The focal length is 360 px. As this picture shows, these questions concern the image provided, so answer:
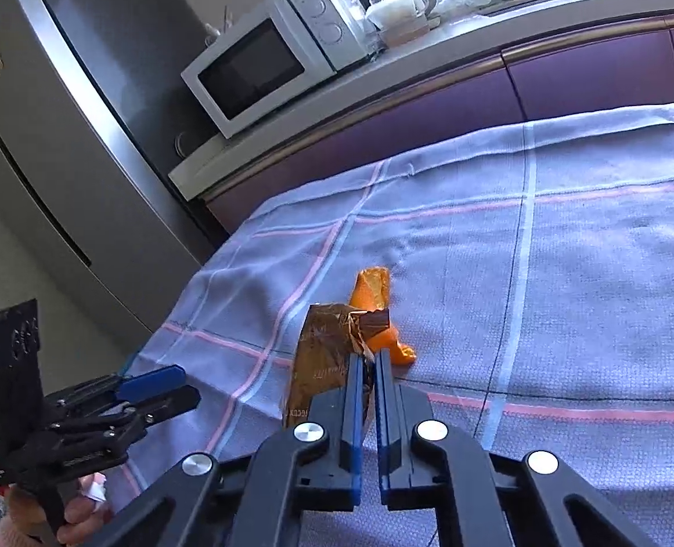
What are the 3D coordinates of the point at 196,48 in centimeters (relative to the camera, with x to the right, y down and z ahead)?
(-48.4, -74.6, 95.2)

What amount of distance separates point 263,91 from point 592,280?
855mm

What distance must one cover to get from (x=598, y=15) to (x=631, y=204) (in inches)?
18.50

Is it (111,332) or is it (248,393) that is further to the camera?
(111,332)

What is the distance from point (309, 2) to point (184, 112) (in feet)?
1.54

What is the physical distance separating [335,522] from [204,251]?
0.82m

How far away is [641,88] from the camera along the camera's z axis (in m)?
0.38

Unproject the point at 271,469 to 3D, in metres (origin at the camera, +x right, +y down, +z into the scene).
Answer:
(-0.014, 0.041, 0.066)

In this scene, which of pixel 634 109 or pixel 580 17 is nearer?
pixel 634 109

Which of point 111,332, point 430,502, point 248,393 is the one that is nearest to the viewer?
point 430,502

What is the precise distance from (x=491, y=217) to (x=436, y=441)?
0.638 ft

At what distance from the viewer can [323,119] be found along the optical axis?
61.9 centimetres

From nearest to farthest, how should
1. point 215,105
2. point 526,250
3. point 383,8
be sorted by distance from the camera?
point 526,250 < point 383,8 < point 215,105

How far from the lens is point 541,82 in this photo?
1.481 feet

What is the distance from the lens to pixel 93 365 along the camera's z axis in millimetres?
1291

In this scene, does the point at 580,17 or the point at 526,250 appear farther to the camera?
the point at 580,17

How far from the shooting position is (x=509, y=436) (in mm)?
123

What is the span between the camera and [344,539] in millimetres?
126

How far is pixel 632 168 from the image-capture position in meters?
0.17

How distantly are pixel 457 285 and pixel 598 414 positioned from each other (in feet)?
0.38

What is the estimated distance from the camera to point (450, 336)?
18.0 centimetres

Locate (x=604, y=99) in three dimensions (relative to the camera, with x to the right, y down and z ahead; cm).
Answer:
(44.5, -30.0, 42.3)

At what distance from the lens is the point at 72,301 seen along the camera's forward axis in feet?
4.14
